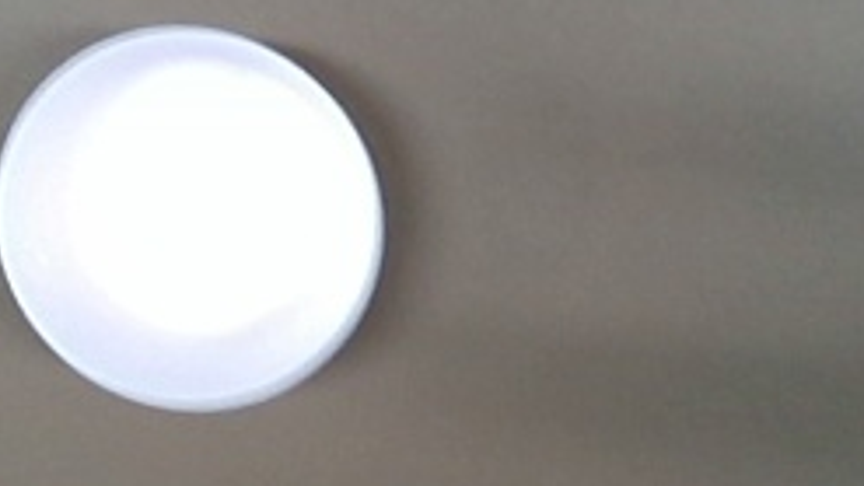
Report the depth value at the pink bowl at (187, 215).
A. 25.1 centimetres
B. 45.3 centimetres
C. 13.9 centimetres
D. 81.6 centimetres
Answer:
B
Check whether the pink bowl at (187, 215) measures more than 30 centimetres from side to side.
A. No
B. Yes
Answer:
A
